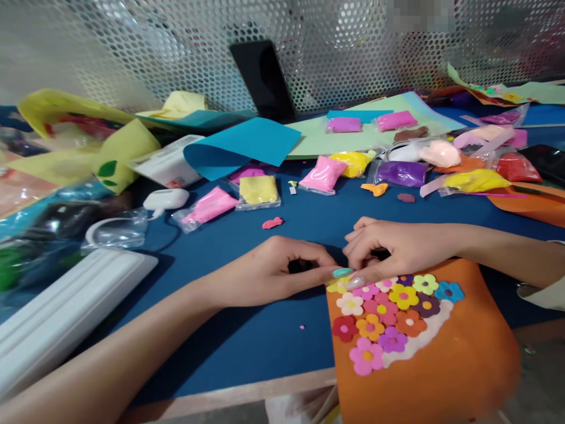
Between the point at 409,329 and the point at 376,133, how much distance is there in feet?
1.26

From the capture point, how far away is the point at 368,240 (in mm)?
151

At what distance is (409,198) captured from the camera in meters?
0.21

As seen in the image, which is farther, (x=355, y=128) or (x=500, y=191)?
(x=355, y=128)

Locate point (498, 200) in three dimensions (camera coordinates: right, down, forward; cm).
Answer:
(27.1, -2.1, 17.2)

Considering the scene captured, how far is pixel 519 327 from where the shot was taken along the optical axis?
106mm

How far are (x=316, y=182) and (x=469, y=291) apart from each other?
23.5 cm

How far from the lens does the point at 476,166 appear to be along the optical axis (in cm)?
19.6

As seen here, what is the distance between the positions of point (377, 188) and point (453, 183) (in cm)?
10.0

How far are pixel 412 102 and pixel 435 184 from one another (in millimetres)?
304

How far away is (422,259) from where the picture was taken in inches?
4.65

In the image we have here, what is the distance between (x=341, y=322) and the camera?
0.15m

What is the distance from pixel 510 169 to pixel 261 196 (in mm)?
351

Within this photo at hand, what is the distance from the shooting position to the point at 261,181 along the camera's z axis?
30.8 cm

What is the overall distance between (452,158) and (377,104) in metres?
0.29

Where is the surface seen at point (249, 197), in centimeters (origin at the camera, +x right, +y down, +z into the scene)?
(-4.3, -2.7, 29.2)

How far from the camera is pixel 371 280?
5.71 inches

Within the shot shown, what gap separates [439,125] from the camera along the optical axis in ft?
0.87

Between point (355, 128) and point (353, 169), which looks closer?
point (353, 169)

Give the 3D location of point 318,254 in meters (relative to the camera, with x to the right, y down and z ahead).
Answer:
(0.032, 0.050, 0.165)
